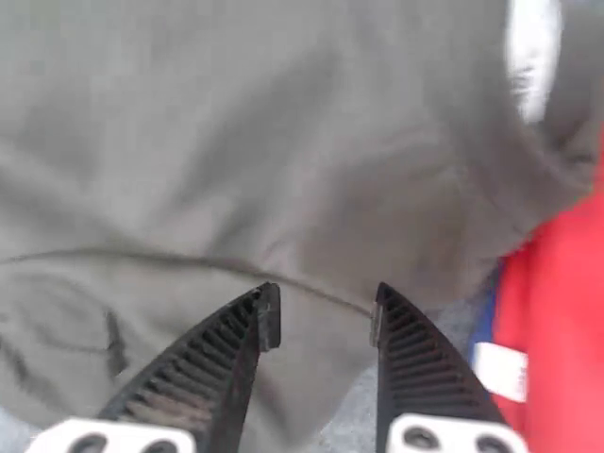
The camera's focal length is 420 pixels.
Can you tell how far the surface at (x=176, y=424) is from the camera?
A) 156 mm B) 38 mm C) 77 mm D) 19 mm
C) 77 mm

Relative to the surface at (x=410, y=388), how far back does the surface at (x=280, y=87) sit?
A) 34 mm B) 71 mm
A) 34 mm

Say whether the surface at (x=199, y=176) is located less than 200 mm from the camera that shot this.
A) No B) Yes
B) Yes

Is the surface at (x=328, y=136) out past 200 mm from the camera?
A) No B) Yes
A) No

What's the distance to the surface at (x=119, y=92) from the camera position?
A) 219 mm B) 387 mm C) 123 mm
C) 123 mm

